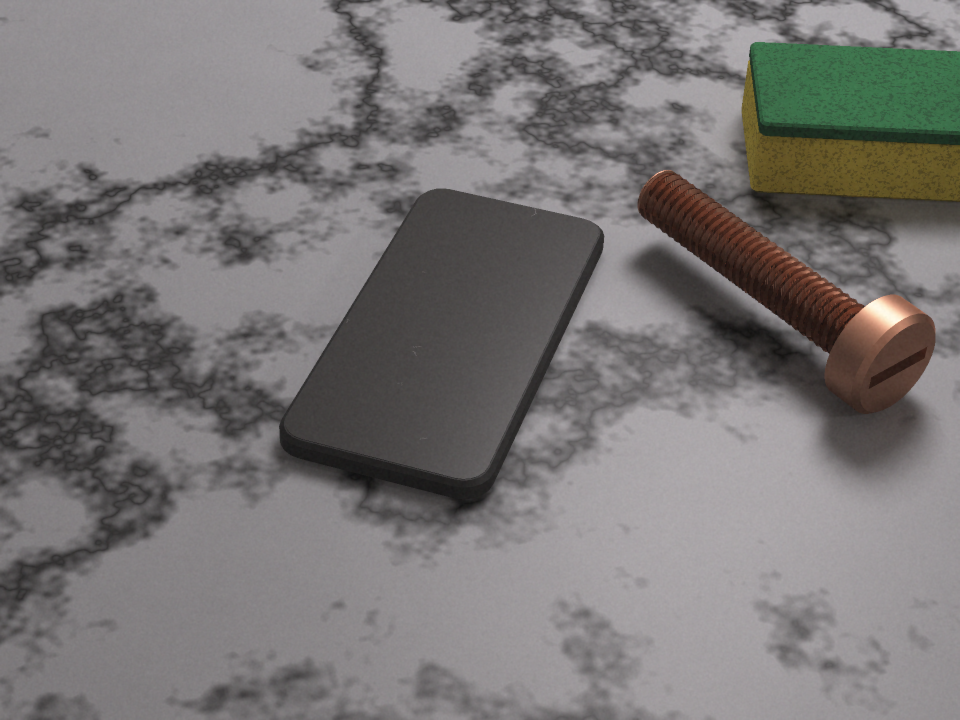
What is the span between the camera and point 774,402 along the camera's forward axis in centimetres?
62.9

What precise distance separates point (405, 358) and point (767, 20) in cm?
27.7

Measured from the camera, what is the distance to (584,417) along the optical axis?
2.037 feet

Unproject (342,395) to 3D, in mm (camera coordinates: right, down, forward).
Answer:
(-44, 11, 613)

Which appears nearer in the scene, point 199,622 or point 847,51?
point 199,622

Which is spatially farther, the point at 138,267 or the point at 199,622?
the point at 138,267

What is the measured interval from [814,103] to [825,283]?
0.103 meters

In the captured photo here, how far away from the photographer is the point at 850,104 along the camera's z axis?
70.8 centimetres

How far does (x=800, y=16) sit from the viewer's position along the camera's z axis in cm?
81.8

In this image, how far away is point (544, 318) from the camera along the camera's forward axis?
2.118ft

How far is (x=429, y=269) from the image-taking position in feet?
2.178

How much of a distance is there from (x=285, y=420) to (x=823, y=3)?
350mm

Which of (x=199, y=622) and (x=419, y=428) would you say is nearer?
(x=199, y=622)

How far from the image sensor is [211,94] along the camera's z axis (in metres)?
0.758

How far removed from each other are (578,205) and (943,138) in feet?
0.440

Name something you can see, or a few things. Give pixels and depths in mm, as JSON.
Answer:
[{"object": "phone", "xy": [445, 344], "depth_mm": 634}]

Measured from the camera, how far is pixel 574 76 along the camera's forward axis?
77.6cm

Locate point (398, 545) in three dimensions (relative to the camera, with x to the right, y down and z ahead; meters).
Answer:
(-0.024, 0.055, 0.575)
